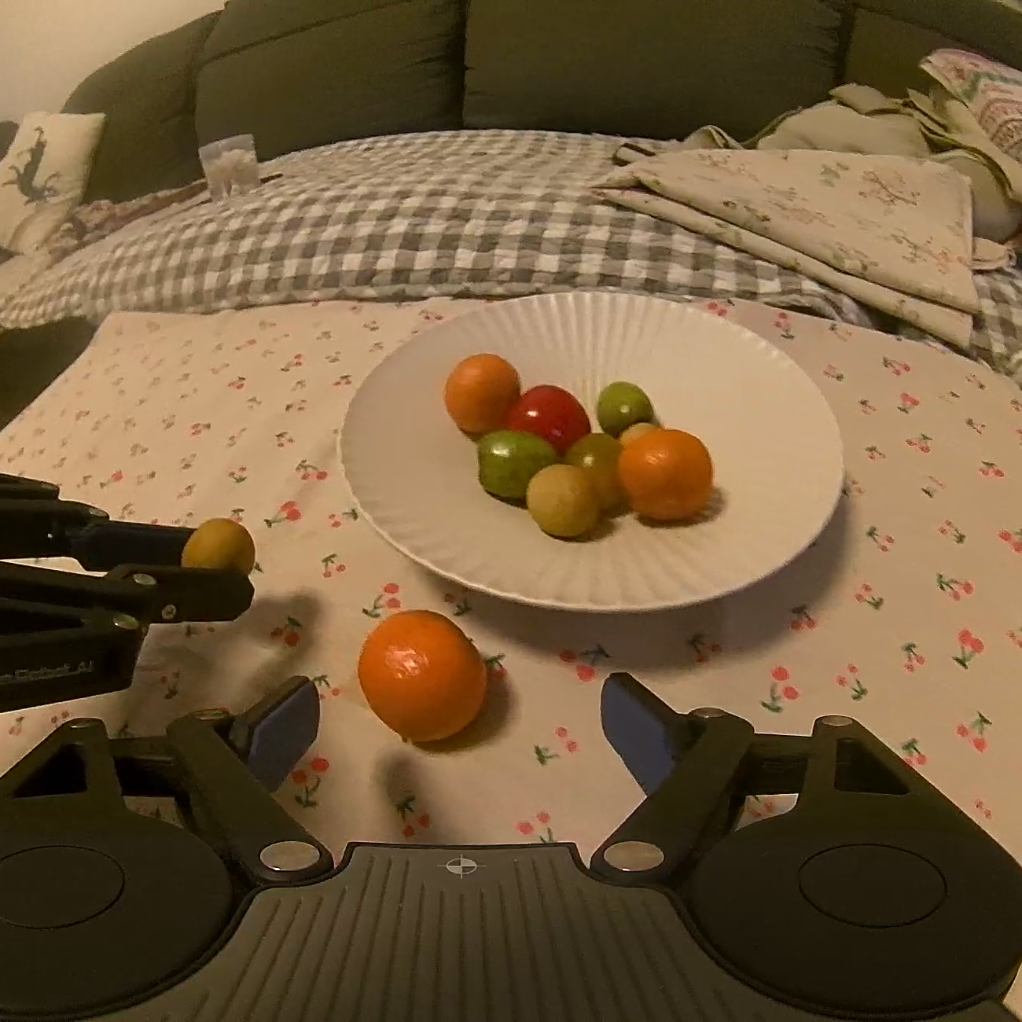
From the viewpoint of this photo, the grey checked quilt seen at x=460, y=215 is 40.6 centimeters away.
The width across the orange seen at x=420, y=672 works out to 3.6 centimeters.
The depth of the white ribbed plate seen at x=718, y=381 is 26.0 centimeters.
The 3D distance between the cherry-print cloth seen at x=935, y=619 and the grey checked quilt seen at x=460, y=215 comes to 41.3 centimeters.
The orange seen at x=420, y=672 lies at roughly 16.8 centimeters from the camera.
